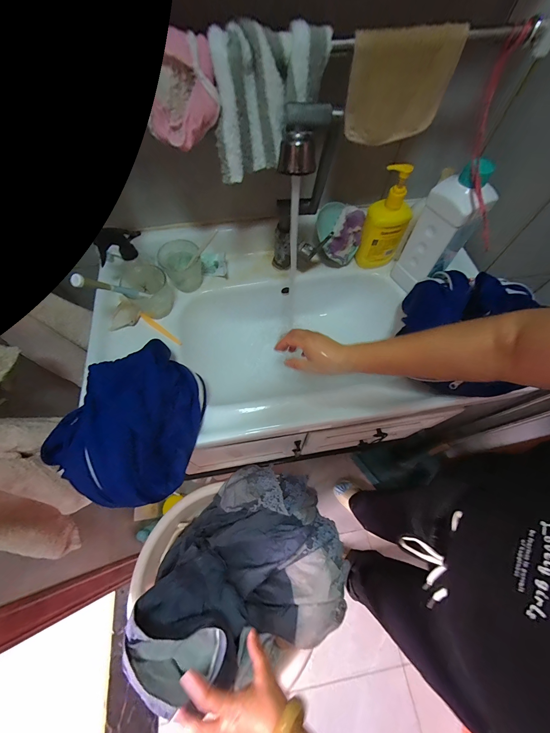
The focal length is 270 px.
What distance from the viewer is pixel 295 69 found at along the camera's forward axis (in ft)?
1.10

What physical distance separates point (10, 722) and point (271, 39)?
83.25 inches

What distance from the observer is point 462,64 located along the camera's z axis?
1.259 feet

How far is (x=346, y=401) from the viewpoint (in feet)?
1.58

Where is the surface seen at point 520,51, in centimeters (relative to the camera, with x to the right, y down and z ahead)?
(30.0, -38.6, 33.5)

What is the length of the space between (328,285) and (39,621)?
85.5 centimetres

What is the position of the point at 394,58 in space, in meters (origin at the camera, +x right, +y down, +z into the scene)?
(0.148, -0.383, 0.340)

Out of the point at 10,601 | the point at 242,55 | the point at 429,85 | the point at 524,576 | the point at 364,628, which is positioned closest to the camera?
the point at 524,576

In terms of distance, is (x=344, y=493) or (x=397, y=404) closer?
(x=397, y=404)

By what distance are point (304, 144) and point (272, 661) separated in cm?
85.5

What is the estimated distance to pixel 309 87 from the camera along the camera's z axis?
0.35 meters

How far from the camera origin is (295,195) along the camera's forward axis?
401 mm

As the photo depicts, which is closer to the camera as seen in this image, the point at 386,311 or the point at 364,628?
the point at 386,311

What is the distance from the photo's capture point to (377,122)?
0.43 meters

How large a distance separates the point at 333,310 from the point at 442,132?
0.36 metres

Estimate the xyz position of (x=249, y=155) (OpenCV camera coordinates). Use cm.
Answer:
(-3.6, -30.5, 39.6)

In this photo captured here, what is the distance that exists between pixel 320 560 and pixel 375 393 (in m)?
0.35

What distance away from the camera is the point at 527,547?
0.640ft

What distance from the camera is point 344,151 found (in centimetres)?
45.3

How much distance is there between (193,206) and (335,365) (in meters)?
0.46

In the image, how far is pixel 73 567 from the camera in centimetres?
60.7

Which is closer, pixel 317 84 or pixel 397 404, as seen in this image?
pixel 317 84

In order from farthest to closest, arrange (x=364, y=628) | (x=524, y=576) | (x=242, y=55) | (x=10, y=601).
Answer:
(x=364, y=628) > (x=10, y=601) > (x=242, y=55) > (x=524, y=576)
